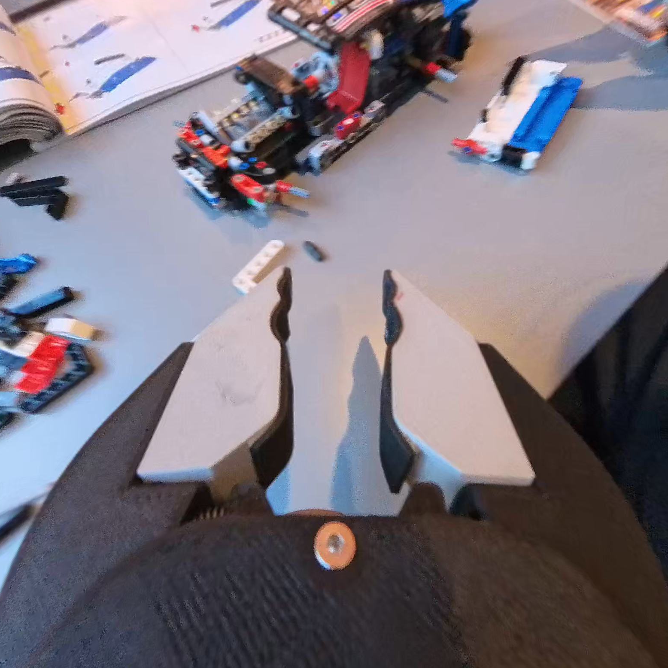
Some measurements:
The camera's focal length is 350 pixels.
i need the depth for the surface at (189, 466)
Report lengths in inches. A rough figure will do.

Approximately 3 inches.

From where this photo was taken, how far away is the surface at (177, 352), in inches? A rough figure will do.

Approximately 4 inches.

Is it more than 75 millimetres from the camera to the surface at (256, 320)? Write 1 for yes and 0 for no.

1

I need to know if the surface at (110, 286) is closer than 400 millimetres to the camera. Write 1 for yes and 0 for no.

1

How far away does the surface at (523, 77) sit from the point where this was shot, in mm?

Approximately 252 millimetres.

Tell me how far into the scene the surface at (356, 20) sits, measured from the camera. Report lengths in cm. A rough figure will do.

Approximately 19 centimetres.

